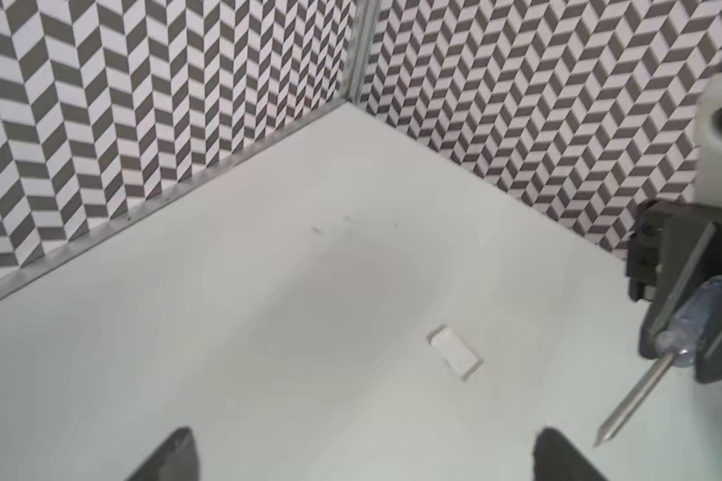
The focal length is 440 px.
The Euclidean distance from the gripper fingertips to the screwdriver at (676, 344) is seventeen centimetres.
